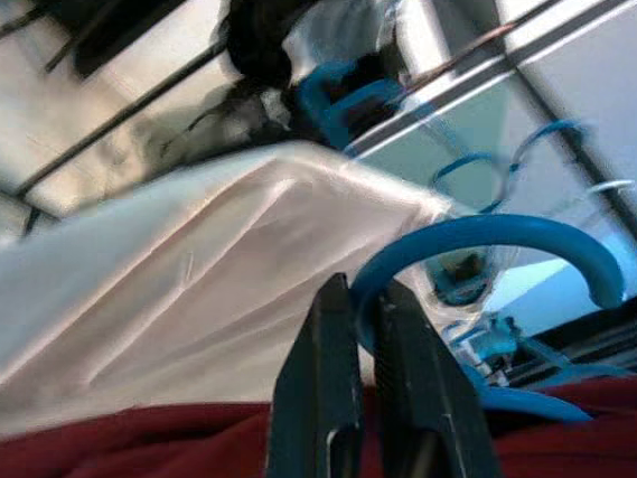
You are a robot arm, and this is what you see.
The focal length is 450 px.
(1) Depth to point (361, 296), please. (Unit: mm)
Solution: Its depth is about 96 mm.
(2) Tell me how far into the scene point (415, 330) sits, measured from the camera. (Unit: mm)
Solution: Around 84 mm.
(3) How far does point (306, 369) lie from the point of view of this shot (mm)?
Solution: It's about 76 mm away.
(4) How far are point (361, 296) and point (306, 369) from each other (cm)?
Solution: Just about 2.4 cm.
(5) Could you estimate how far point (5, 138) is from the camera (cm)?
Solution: Depth: 87.6 cm.
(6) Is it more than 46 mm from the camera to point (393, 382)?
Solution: Yes.
